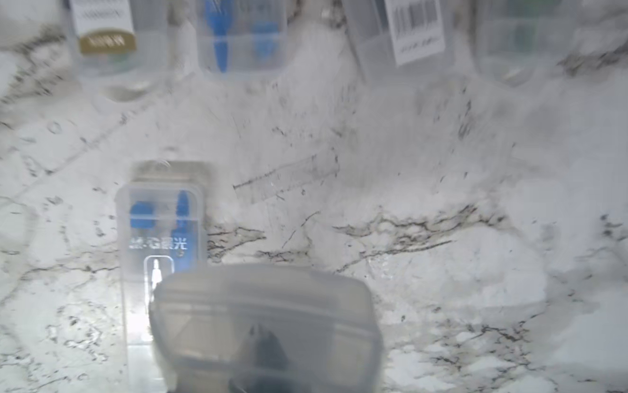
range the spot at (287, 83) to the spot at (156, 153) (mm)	77
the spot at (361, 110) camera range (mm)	181
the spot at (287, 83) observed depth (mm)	171
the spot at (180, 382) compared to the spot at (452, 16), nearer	spot at (180, 382)
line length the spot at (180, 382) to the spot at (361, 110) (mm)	150
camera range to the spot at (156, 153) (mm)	161
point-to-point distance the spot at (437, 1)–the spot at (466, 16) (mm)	32
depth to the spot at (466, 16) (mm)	188
